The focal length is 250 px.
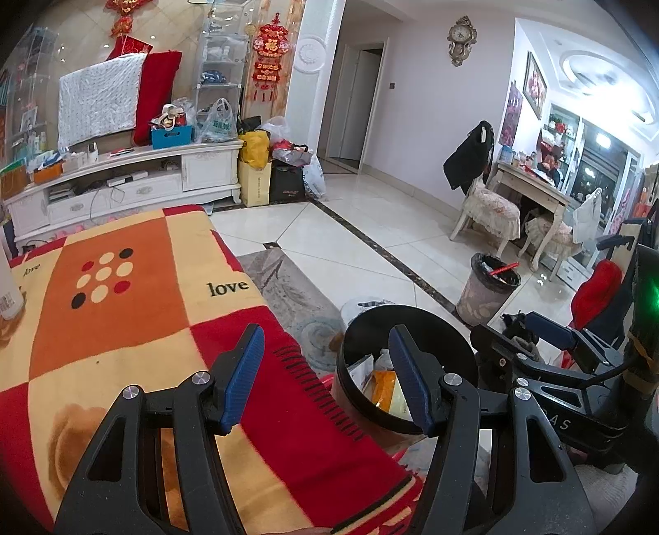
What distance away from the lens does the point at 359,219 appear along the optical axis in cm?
190.4

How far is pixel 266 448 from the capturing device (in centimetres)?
16.8

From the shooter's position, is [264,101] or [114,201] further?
[264,101]

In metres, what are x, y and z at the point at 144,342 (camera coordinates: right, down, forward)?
(-0.204, 0.082, 0.224)

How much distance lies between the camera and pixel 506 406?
0.063m

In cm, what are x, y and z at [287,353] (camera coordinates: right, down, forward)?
(-4.1, 8.9, 25.8)

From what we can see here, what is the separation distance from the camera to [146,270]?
32.1 cm

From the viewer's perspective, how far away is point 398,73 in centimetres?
238.7

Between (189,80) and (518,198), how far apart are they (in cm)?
392.4

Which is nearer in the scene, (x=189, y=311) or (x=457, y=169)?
(x=189, y=311)

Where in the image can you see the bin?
(412, 325)

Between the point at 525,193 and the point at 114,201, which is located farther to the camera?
the point at 525,193

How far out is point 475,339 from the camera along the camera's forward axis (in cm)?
14.9

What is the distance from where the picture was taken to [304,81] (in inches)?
69.94

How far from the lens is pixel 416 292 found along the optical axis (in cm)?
125.2

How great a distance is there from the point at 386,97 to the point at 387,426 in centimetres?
350.0

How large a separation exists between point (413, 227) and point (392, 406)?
189.0 cm

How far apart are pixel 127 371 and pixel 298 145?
194.6cm
